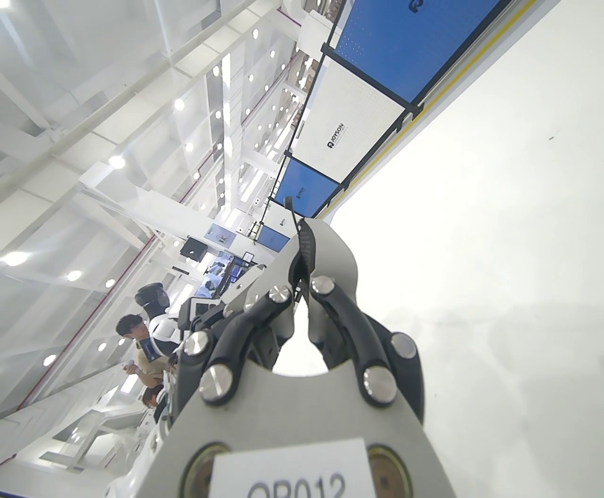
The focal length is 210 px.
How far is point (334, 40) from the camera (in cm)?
189.9
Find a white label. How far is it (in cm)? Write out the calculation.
Pixel: (326, 469)
Edge pixels: (213, 468), (369, 468)
Apparent size = 369 − 213 = 156 px
Physical size ≈ 3.4 cm
Distance from the camera = focal length × physical size ÷ apparent size = 210 × 3.4 ÷ 156 = 4.6 cm
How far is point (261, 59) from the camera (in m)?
5.76
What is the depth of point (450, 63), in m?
1.75
